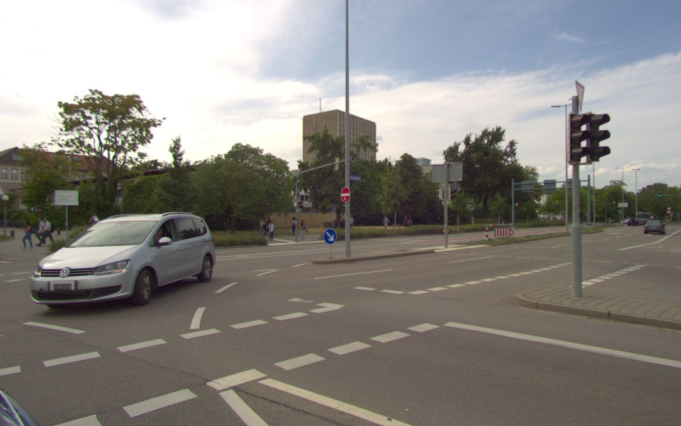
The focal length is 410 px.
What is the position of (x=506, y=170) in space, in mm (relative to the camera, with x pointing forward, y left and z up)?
(77146, -31206, 7690)

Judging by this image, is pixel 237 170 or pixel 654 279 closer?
pixel 654 279

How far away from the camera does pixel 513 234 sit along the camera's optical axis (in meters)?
26.9

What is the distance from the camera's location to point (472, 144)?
253ft

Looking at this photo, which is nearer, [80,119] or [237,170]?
[237,170]

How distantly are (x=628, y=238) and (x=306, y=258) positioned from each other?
2955cm

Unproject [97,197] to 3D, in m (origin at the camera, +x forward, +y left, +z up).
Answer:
(50.77, 29.90, 1.85)

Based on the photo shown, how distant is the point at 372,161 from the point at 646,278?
41107 mm

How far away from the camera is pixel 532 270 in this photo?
11.8m

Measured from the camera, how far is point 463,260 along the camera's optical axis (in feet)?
49.6

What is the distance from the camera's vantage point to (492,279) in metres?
10.1

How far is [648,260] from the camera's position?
1423cm

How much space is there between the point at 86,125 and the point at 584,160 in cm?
5459

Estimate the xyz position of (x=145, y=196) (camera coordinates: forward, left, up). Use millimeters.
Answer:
(44496, 21019, 1715)

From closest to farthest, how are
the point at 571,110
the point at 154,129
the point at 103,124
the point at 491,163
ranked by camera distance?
the point at 571,110 < the point at 103,124 < the point at 154,129 < the point at 491,163

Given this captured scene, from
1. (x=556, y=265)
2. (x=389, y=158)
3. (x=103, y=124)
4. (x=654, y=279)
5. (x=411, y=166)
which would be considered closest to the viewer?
(x=654, y=279)

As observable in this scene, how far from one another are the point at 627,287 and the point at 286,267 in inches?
380

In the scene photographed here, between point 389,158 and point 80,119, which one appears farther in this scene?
point 389,158

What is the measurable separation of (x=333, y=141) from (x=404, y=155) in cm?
2007

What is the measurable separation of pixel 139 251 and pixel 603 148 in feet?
27.2

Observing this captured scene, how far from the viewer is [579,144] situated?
7063 millimetres

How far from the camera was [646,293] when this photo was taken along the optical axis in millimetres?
8268

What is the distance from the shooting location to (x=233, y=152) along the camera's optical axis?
36.4 m
